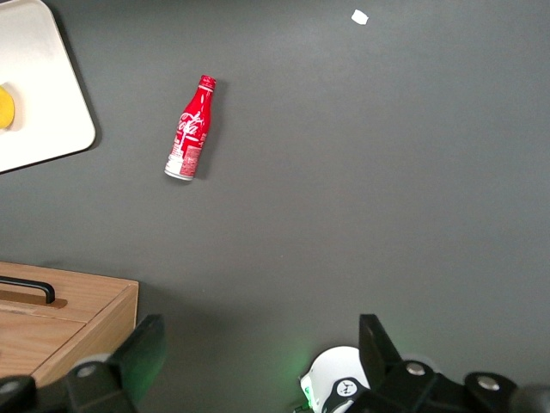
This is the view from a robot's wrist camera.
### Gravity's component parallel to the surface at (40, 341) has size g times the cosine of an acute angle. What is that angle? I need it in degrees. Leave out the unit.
3

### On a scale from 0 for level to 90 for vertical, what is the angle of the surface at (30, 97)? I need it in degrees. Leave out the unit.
0

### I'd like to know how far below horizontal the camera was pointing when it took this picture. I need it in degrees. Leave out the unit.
79

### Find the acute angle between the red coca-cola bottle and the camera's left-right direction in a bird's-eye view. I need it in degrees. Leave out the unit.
71

